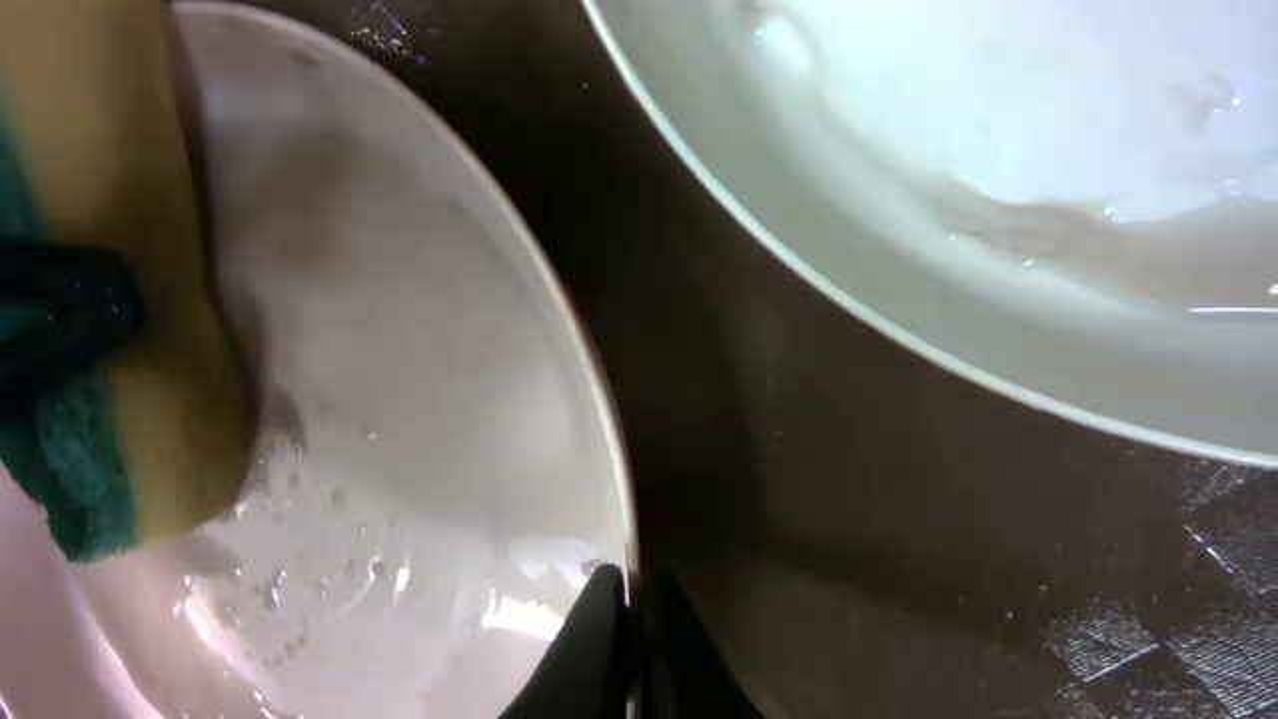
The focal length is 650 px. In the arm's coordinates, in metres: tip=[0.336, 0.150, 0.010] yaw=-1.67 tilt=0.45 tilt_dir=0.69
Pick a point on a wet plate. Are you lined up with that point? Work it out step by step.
Wet plate: at (400, 400)
Going straight down, the gripper lands at: (666, 548)
Gap right in the picture ~ -0.050 m
Gap up in the picture ~ 0.024 m
Picture right, in the arm's axes = (cos(yaw), sin(yaw)) = (cos(-1.67), sin(-1.67)) = (-0.099, -0.995)
Picture up, in the arm's axes = (-sin(yaw), cos(yaw)) = (0.995, -0.099)
Move = gap right * picture right + gap up * picture up = -0.050 * (-0.099, -0.995) + 0.024 * (0.995, -0.099) = (0.029, 0.047) m
Goal = tip + move = (0.336, 0.150) + (0.029, 0.047) = (0.365, 0.197) m
Distance to move = sqrt(0.029**2 + 0.047**2) = 0.055 m
Lined up (within 0.02 m)? 0.055 >= 0.02, so no
